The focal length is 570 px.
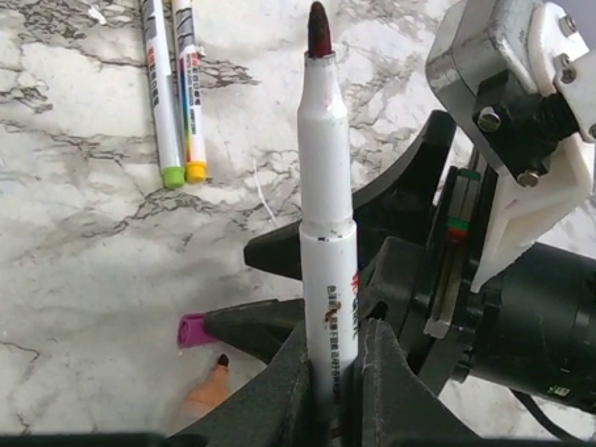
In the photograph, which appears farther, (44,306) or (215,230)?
(215,230)

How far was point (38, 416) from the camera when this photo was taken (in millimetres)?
215

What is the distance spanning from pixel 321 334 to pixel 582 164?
80 millimetres

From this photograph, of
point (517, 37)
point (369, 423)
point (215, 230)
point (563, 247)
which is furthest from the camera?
point (563, 247)

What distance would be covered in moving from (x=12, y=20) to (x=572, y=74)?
0.229m

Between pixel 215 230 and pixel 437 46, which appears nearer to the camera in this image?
pixel 437 46

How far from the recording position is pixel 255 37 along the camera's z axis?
1.162ft

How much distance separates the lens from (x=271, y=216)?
0.319 meters

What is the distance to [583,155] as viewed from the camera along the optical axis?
134 millimetres

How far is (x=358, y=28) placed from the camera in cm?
43.4

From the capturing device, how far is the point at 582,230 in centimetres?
63.5

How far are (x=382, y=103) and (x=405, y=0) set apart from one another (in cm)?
12.8

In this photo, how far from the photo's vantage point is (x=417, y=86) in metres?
0.468

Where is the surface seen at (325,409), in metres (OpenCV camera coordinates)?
(0.005, 0.032, 0.096)

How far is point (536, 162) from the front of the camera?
0.139 metres

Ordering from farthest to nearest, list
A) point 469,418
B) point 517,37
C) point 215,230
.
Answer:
point 469,418 > point 215,230 > point 517,37

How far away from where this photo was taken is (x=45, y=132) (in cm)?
25.1

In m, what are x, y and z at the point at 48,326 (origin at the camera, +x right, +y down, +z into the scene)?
(-0.094, 0.040, 0.227)

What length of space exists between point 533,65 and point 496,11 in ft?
0.054

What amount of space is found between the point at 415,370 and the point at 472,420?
0.236 metres

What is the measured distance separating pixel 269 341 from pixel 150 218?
0.269ft

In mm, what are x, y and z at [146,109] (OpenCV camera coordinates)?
(-71, -54, 287)
